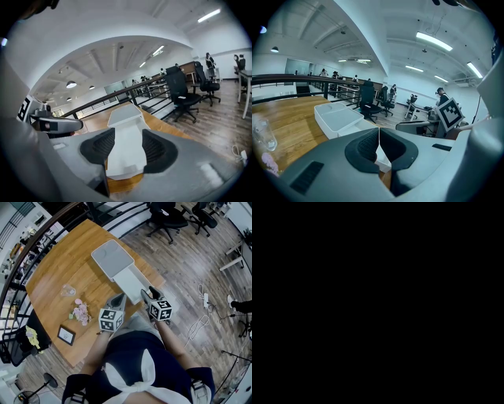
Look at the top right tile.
The box at column 337, row 117 closer than 12 centimeters to the lens?
A) Yes
B) No
B)
Does the spot at column 387, row 74 appear deeper in the image than the spot at column 412, row 68?
A) Yes
B) No
A)
How far from the camera would you say the spot at column 396, row 48 is?
A) 272 centimeters
B) 149 centimeters
A)
